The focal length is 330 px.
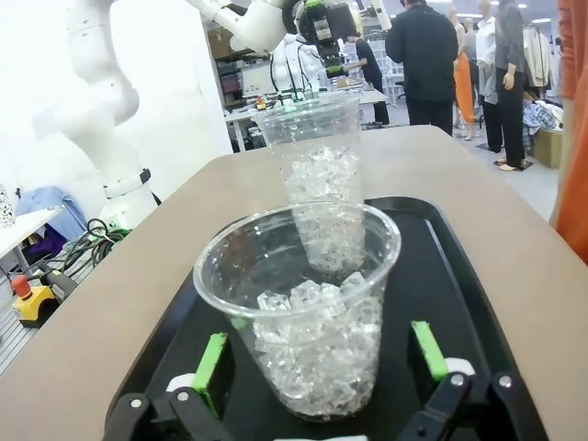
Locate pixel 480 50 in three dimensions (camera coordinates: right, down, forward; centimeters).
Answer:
(187.4, -176.1, 254.1)

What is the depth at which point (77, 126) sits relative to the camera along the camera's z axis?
1.921ft

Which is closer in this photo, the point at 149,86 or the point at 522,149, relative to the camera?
the point at 149,86

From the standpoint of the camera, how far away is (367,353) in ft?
0.47

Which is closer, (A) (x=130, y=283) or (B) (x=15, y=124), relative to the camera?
(A) (x=130, y=283)

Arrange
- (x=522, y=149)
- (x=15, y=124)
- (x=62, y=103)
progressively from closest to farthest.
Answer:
1. (x=62, y=103)
2. (x=15, y=124)
3. (x=522, y=149)

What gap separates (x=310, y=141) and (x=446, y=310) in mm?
159

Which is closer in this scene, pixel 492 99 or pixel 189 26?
pixel 189 26

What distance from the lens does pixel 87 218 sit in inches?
83.82

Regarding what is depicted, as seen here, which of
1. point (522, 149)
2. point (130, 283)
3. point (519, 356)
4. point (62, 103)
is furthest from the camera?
point (522, 149)

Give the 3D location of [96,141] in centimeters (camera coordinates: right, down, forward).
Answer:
(-41.7, -19.5, 63.6)

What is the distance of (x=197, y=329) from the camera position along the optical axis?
0.26 m

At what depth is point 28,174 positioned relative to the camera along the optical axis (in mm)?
2015

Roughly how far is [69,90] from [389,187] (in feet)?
7.14

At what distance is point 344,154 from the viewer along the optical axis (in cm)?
25.7

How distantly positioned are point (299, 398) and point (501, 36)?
3.02 metres

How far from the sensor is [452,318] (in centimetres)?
20.2

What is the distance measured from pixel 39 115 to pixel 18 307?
2.00m

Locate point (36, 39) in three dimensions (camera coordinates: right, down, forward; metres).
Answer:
(-1.714, -1.312, 1.528)

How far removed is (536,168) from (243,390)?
3.24 m

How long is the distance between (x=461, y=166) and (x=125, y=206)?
70.4 centimetres

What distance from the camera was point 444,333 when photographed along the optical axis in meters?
0.19

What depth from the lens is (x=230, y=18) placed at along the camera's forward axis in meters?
0.59
